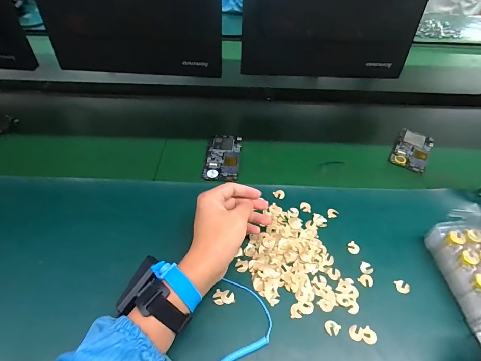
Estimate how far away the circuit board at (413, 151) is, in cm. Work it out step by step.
Edge pixels: (393, 145), (428, 157)
Actual span: about 7.6 cm
Span in the image = sqrt((428 - 393)^2 + (157 - 145)^2) = 37 px
Focal length: about 300 px
Depth = focal length * actual span / span in the image = 300 * 7.6 / 37 = 61.6 cm
